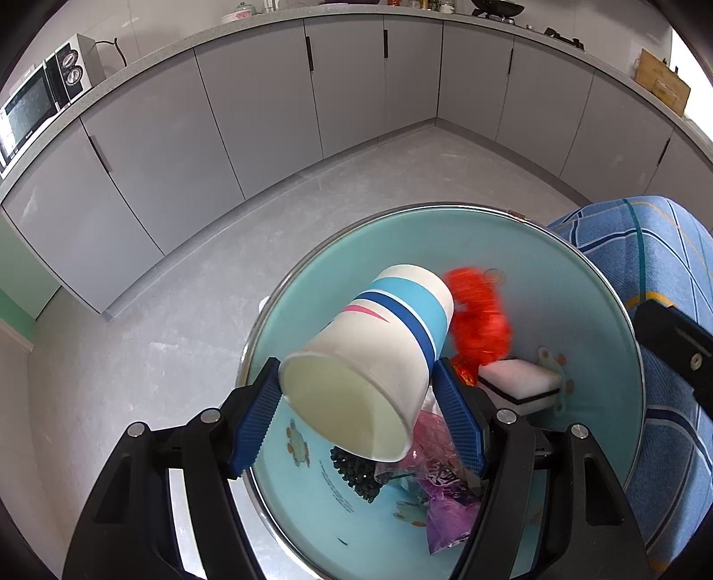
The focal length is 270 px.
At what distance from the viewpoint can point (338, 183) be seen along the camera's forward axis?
1.150m

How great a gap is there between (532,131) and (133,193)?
5.657 feet

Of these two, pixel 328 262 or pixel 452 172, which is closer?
pixel 328 262

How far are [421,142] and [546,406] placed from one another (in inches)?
59.77

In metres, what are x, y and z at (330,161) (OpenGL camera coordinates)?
(-0.122, 0.621, -1.179)

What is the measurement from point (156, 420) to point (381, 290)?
916 mm

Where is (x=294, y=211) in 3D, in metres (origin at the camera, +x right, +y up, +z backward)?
(-0.254, 0.334, -1.062)

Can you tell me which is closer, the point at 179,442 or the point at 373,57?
the point at 179,442

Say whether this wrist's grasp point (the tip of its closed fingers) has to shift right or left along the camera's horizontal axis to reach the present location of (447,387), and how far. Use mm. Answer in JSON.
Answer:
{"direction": "right", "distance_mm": 34}

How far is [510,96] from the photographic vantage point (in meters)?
0.945

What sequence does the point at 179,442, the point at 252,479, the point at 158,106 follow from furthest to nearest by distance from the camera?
the point at 158,106 > the point at 252,479 > the point at 179,442

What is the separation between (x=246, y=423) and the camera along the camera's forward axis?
0.073m

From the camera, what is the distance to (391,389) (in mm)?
82

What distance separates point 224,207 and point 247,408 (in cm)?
106.0

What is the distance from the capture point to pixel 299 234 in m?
0.994

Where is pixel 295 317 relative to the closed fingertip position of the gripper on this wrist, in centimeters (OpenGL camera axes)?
(-3.2, 2.2, -1.1)

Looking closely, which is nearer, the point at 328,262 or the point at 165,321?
the point at 328,262

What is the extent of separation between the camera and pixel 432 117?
136.8 centimetres

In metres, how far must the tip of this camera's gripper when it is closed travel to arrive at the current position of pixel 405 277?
0.049

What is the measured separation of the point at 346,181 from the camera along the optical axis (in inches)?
45.52

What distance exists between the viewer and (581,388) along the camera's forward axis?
14.0cm

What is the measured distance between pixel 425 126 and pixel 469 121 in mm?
274

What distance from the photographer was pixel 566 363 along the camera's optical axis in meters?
0.162

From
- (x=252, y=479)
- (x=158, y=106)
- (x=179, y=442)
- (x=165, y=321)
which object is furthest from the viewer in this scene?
(x=165, y=321)

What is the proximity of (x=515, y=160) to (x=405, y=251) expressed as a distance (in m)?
1.502

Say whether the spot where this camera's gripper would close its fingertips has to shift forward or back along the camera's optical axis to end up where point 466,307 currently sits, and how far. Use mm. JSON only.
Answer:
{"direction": "forward", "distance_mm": 56}

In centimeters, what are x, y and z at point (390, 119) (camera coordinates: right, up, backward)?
(16.9, 88.9, -119.2)
